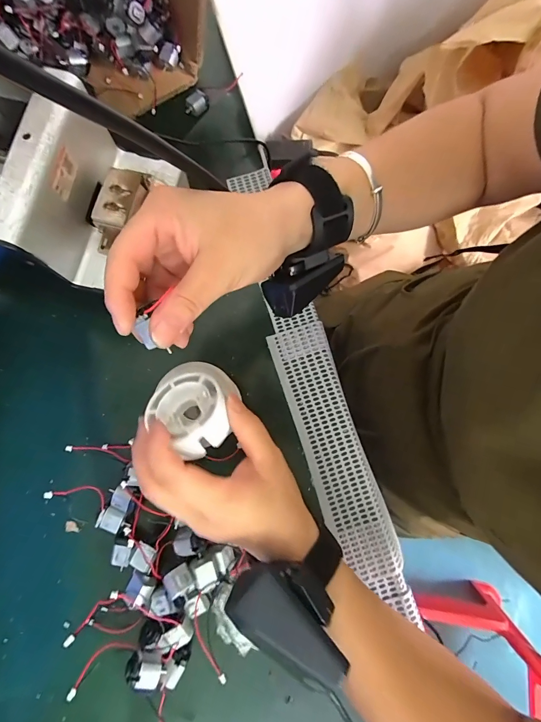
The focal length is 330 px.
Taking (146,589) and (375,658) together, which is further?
(146,589)

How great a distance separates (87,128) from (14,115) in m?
0.063

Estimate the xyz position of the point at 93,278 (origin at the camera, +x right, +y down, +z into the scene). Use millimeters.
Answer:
(-137, -66, 247)

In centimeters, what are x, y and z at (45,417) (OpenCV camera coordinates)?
(-22.0, 5.2, 31.9)

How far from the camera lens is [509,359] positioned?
0.214 metres

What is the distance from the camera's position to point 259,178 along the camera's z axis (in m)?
0.350

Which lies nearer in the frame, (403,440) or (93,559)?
(93,559)

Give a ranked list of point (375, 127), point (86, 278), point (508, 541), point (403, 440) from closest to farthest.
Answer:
point (508, 541)
point (86, 278)
point (403, 440)
point (375, 127)

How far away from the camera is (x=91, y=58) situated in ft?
1.142

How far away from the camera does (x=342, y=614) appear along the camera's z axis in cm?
21.5

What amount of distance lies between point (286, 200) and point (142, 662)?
13.10 inches

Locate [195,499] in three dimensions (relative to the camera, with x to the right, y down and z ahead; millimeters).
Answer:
(-44, 77, 193)

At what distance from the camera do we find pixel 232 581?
29.5cm

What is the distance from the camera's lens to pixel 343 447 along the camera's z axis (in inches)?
12.37

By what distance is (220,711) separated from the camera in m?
0.289

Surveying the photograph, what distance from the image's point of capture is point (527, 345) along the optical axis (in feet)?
0.666

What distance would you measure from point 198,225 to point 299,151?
29.87 inches

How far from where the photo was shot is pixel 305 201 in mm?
190

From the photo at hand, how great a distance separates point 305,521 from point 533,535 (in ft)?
0.419

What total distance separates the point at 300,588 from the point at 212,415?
0.363ft

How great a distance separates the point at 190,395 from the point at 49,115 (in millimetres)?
200

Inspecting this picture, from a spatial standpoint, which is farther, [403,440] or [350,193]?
[403,440]

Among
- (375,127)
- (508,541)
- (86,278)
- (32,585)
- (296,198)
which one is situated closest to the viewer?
(296,198)
